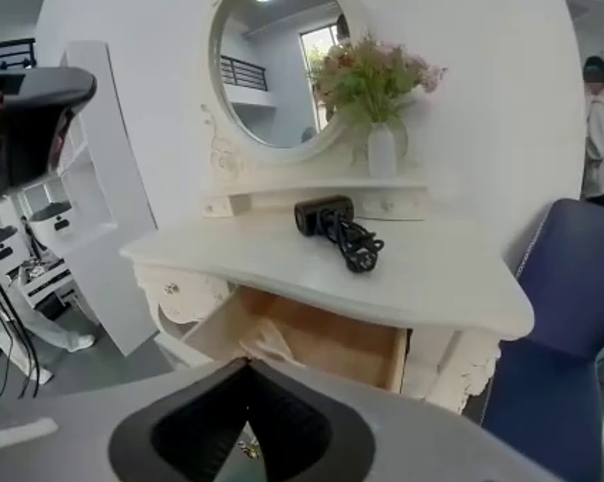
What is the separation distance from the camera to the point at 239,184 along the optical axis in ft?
2.474

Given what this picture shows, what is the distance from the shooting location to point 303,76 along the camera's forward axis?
0.548m

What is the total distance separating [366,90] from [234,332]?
58.4 centimetres

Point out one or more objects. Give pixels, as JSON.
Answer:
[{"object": "open drawer", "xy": [313, 332]}]

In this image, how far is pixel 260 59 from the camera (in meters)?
0.558

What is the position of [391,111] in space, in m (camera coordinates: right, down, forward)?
(0.208, -0.283, 0.452)

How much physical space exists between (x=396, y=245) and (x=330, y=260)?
0.133 meters

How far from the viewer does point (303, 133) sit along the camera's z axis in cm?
62.3

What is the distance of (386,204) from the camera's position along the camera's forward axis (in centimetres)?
51.4

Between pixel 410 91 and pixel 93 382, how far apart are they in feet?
6.846

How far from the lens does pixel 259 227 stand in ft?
1.965

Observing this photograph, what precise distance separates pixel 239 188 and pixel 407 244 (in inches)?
20.66

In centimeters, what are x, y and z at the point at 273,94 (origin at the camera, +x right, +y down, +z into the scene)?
(-6.8, -44.8, 60.1)

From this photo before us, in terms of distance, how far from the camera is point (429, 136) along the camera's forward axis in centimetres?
49.9

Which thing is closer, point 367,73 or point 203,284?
point 367,73

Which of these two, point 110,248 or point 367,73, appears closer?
point 367,73

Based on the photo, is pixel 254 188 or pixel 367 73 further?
pixel 254 188

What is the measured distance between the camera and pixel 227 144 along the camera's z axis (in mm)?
701
